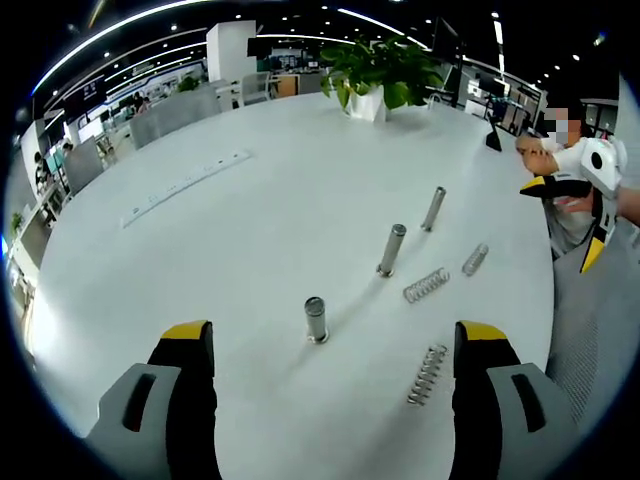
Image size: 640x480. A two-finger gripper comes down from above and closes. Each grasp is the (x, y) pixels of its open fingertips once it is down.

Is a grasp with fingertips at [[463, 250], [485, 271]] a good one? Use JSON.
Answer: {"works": true}

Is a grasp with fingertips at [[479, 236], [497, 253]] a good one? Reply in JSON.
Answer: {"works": false, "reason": "misses"}

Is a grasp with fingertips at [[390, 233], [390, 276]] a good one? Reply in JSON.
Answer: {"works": true}

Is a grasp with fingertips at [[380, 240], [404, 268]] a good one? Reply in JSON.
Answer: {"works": true}

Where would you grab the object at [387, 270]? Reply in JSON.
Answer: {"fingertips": [[367, 250], [412, 255]]}

